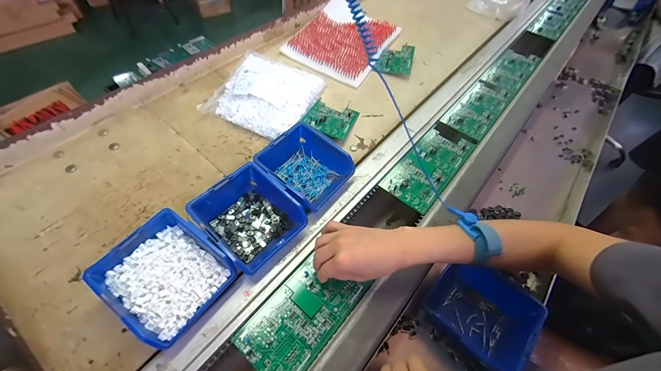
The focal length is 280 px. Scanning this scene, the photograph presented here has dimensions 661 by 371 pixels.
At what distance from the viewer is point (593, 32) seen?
954mm

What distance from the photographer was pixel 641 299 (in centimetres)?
24.9

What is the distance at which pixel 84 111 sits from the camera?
1.588 ft

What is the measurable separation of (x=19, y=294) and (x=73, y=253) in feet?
0.217

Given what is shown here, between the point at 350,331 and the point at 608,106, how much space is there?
90.0cm

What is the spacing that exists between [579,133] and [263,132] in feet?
2.439

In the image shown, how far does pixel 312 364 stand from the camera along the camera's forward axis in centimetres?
34.6

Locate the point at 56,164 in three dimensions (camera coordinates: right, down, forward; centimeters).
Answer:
(-44.7, -3.5, 45.8)

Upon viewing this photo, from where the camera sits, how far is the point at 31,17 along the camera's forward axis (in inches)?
67.59

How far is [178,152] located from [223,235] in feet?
0.613

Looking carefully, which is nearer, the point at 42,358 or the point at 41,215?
the point at 42,358

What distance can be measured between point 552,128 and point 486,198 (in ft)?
1.016

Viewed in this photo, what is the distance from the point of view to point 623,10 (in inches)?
43.14

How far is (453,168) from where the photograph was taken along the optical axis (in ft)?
1.759

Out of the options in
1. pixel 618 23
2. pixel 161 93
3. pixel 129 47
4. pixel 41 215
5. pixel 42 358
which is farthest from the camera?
pixel 129 47

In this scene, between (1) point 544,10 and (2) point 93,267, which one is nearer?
(2) point 93,267

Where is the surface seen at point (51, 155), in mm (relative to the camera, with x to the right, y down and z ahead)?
(-461, -50, 465)

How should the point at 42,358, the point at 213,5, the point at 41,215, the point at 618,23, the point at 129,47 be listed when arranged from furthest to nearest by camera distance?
the point at 213,5 > the point at 129,47 > the point at 618,23 > the point at 41,215 > the point at 42,358

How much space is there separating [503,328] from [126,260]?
535mm

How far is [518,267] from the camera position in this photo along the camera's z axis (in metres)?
0.361

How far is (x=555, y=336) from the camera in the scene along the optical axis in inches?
25.50

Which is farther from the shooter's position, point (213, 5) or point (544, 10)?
point (213, 5)

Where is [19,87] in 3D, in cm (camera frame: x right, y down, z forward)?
(-199.8, -63.0, 180.2)
